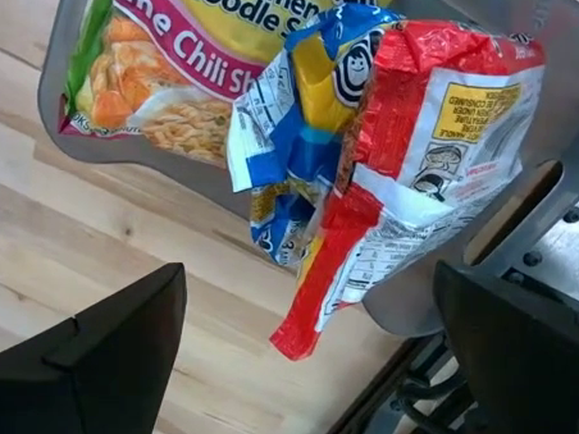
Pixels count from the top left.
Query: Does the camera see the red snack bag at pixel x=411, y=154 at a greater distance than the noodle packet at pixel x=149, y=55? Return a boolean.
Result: false
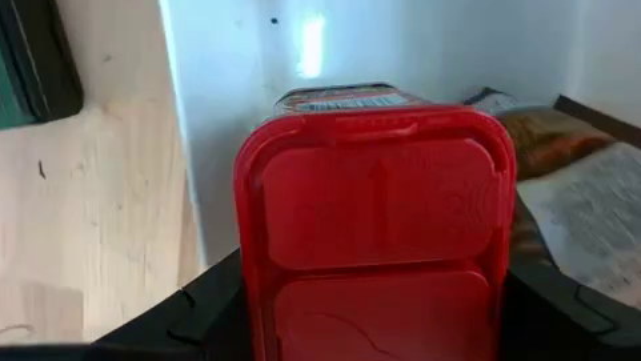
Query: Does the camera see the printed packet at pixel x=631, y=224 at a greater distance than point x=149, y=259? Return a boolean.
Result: false
